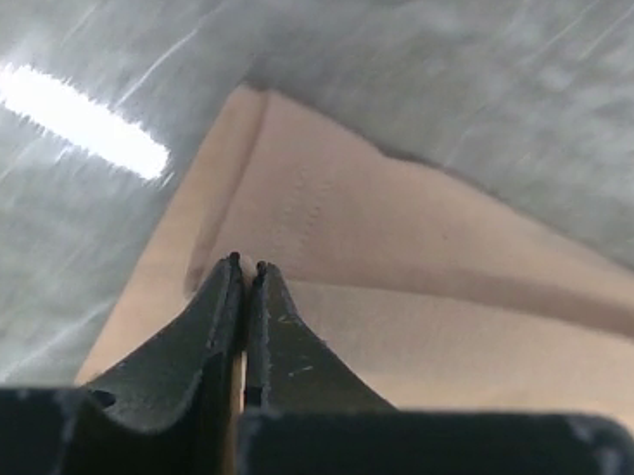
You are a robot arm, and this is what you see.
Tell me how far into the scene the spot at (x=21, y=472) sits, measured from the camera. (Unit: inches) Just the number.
1.2

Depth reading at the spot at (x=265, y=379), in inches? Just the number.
3.3

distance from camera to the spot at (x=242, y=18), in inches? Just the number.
7.2

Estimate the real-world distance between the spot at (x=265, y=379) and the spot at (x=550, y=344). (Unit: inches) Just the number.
7.2

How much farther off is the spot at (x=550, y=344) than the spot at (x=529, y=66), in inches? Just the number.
1.8

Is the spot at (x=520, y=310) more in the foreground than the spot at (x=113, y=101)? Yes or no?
No

